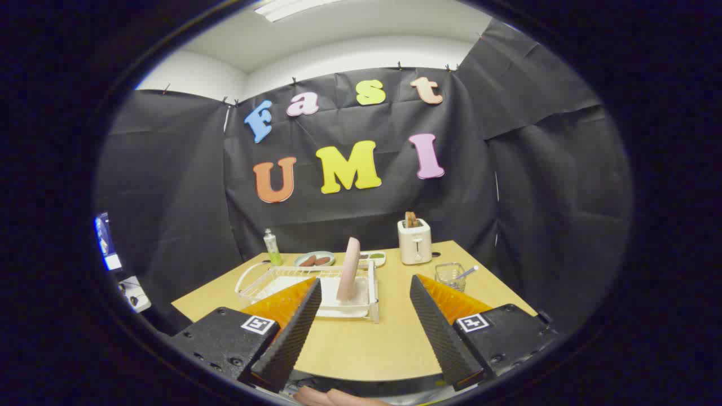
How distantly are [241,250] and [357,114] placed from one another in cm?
130.0

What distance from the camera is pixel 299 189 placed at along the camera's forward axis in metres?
1.023

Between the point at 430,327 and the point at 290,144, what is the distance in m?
1.190

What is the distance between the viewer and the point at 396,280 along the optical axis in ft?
1.869

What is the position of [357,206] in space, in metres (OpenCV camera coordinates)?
(-0.046, -0.010, 1.012)

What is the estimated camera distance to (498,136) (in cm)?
74.5

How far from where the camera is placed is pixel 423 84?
918mm

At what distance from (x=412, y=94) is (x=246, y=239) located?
1575 millimetres

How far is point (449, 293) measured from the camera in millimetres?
103

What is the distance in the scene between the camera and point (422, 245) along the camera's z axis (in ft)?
2.162

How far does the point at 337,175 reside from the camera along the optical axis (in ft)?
3.319

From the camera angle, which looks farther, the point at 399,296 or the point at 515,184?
the point at 515,184

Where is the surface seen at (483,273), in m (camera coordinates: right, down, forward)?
(0.396, 0.255, 0.482)

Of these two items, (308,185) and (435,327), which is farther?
(308,185)

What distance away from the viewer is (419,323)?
1.048 feet

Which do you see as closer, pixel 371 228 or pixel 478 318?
pixel 478 318

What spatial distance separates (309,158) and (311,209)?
346 millimetres
